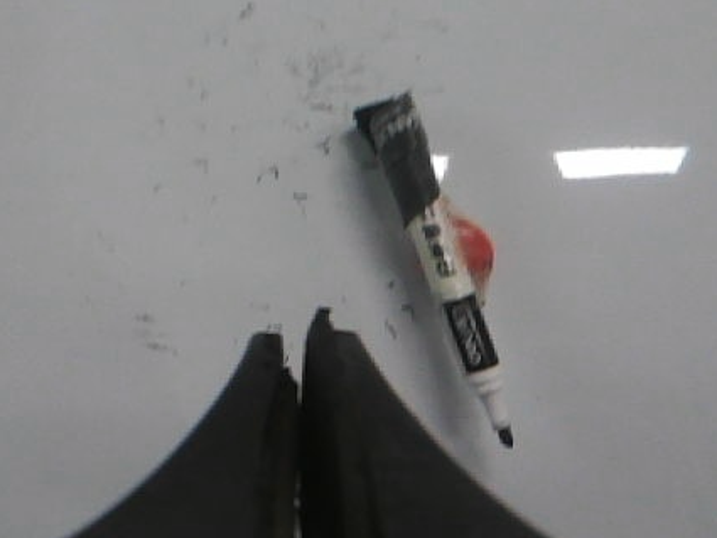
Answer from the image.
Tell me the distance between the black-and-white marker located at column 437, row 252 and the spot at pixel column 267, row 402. 8.0 inches.
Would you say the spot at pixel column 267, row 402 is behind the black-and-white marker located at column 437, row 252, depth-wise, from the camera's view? No.
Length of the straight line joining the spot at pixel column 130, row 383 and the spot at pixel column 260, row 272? 2.6 inches.
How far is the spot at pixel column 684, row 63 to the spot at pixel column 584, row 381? 5.1 inches.
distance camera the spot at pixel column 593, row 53 12.8 inches.
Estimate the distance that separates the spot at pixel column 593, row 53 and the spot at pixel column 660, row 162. 2.0 inches.
